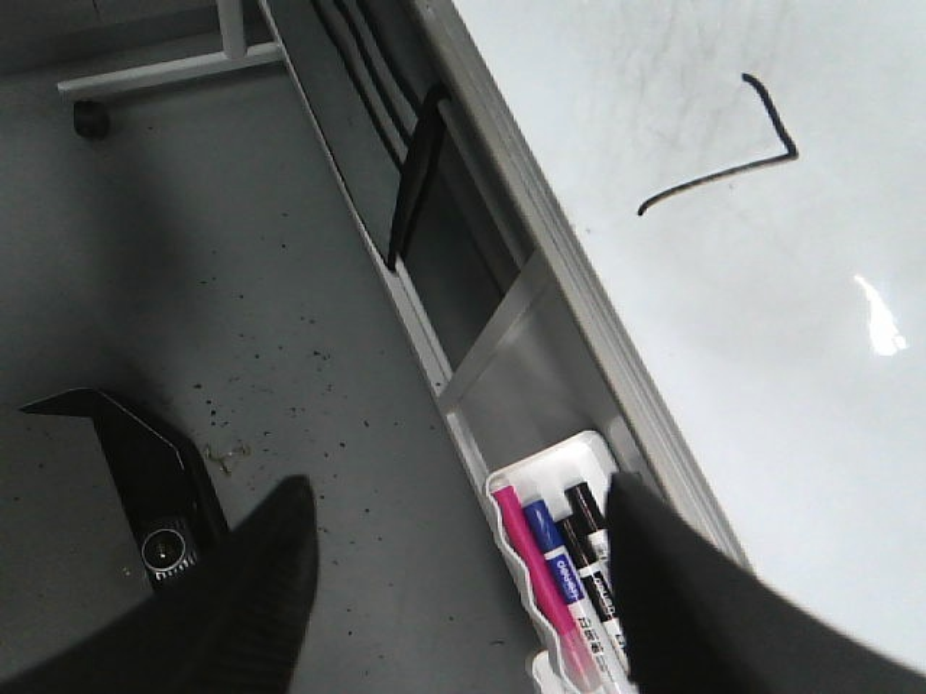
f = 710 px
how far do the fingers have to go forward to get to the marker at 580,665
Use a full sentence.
Along where the gripper points, the separation between its tips and the marker at 580,665 is 221 mm.
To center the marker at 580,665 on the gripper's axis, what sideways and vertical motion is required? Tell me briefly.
You'd move 68 mm right and 257 mm down.
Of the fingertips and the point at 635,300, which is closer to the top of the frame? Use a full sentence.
The point at 635,300 is closer to the top edge than the fingertips.
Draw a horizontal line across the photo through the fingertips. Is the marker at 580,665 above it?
No.
